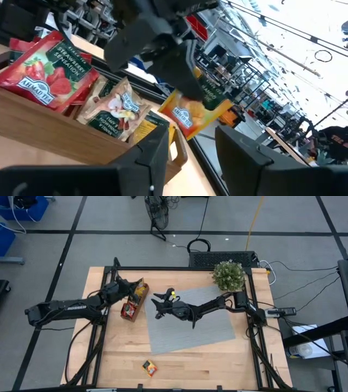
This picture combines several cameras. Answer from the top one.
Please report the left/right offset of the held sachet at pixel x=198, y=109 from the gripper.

Right 1.7 cm.

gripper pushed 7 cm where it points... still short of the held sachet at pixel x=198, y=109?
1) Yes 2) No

1) Yes

